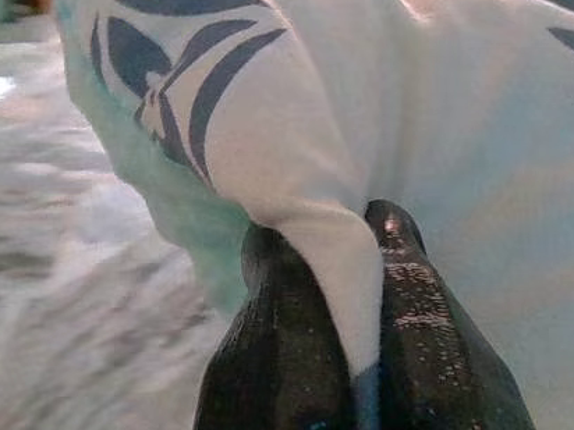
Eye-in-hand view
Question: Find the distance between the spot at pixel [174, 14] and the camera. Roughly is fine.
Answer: 11 cm.

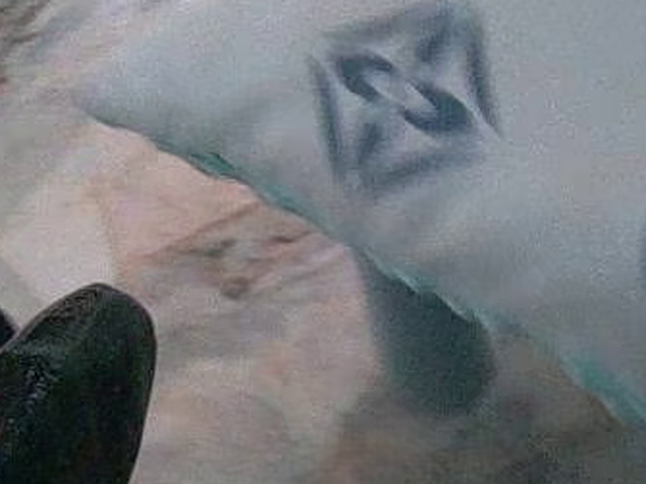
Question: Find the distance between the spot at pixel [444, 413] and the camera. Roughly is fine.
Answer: 55 cm.

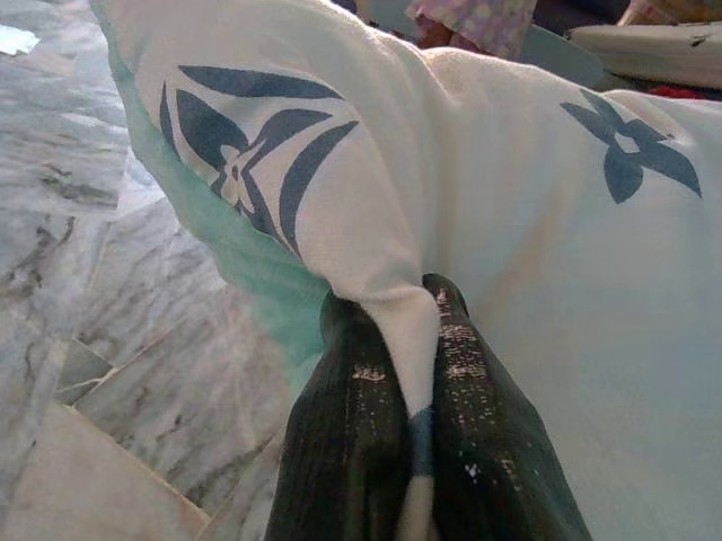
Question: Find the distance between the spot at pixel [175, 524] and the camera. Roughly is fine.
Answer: 72 cm.

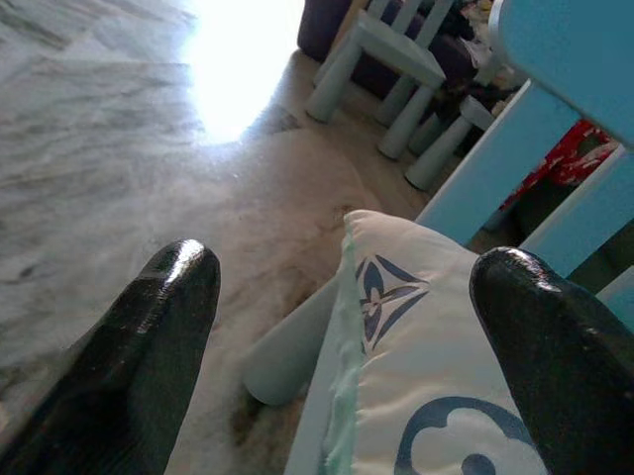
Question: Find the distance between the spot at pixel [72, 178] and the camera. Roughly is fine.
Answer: 61 cm.

